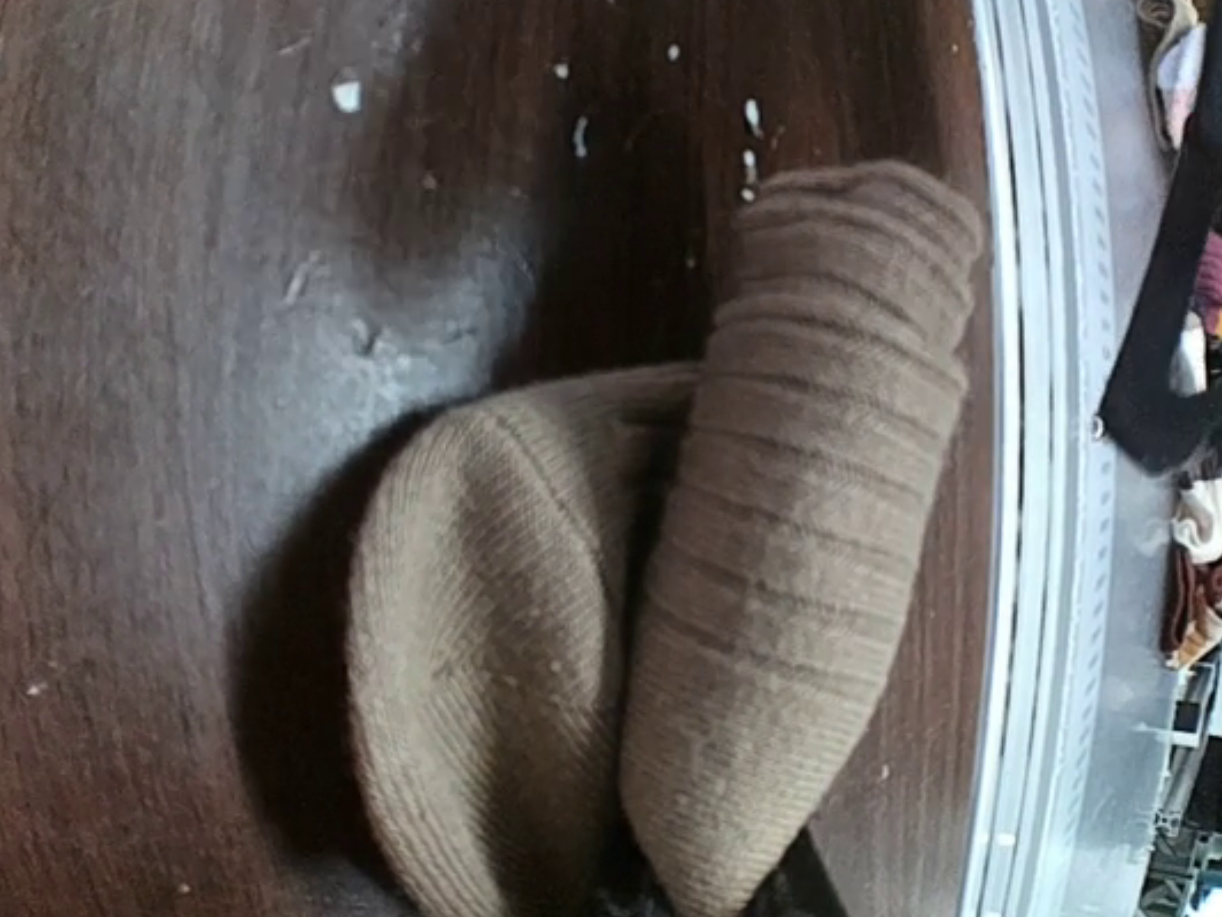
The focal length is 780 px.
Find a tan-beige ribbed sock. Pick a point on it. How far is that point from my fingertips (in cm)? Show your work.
Where the fingertips would meet: pixel (710, 831), depth: about 9.3 cm
Tan-beige ribbed sock: pixel (828, 401), depth: about 7.0 cm
Ahead = object depth - fingertip depth = 7.0 - 9.3 = -2.3 cm
Right of the fingertips: about 1.0 cm
Down from the fingertips: about -5.6 cm
Distance = sqrt(ahead^2 + right^2 + down^2) = sqrt((-2.3)^2 + 1.0^2 + (-5.6)^2) = 6.1 cm
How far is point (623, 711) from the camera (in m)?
0.073
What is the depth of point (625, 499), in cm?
7.8
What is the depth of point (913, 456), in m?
0.073
